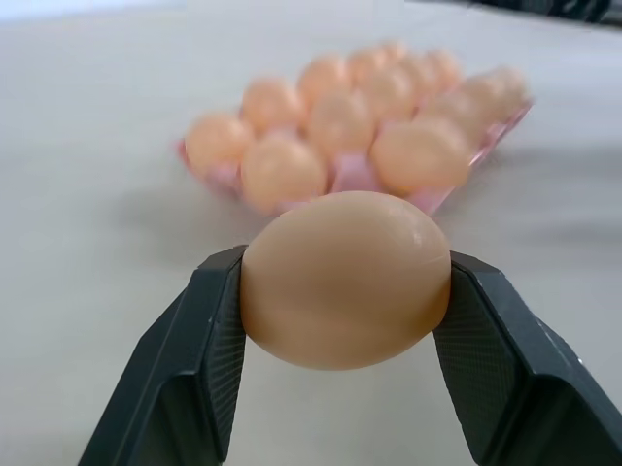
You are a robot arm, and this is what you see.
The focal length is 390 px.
(1) what is the distance from camera to the spot at (225,148) minus the distance to the spot at (389,229)
Tell me briefly.
Solution: Just about 123 millimeters.
(2) Please give distance of the spot at (389,229) from the spot at (423,94). Tell me briefly.
Solution: Close to 198 millimeters.
(3) Can you tell how far the spot at (274,97) is from the camera? Tell me briefly.
Solution: Looks like 230 millimeters.
(4) Straight-line distance, the spot at (398,288) to the spot at (225,148)? Tell me briefly.
Solution: About 152 millimeters, straight-line.
(5) distance from camera to the spot at (163,335)? Tell me briefly.
Solution: That's 66 millimeters.
(6) Which one is less deep in the scene, the spot at (398,288) or the spot at (423,94)? Tell me briefly.
Solution: The spot at (398,288) sits closer.
(7) i need the depth for the spot at (394,139)
Tell me briefly.
Solution: About 190 millimeters from the camera.
